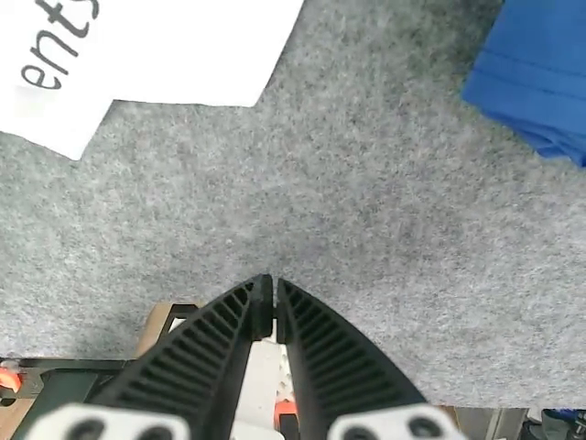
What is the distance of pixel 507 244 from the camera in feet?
0.664

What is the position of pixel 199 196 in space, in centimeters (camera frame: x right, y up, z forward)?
(-5.0, 1.1, 19.9)

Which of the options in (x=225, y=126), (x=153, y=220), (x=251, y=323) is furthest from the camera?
(x=153, y=220)

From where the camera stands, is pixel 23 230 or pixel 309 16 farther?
pixel 23 230

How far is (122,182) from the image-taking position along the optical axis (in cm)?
19.8

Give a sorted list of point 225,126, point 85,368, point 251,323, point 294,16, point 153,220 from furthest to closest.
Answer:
point 85,368 > point 153,220 > point 225,126 > point 294,16 > point 251,323

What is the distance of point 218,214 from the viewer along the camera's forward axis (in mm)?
204

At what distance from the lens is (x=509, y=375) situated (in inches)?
9.99

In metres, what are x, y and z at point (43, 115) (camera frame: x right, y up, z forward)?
(-0.110, 0.045, 0.177)

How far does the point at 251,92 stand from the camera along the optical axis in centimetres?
17.0

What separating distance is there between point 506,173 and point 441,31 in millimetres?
69

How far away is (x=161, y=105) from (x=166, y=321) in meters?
0.132

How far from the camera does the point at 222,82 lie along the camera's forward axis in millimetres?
169

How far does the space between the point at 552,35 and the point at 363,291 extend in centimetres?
14.5

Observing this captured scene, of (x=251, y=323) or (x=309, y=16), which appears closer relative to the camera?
(x=251, y=323)

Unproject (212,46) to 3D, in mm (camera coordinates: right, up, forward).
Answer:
(-35, 68, 162)

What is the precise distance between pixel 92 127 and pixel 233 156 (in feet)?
0.206

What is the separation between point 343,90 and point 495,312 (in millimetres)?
148

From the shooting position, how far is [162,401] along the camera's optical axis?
8.0cm

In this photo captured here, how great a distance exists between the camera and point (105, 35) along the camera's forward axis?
156 millimetres

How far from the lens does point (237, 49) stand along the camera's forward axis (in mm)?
162

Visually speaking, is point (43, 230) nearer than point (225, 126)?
No

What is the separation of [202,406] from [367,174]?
130 millimetres
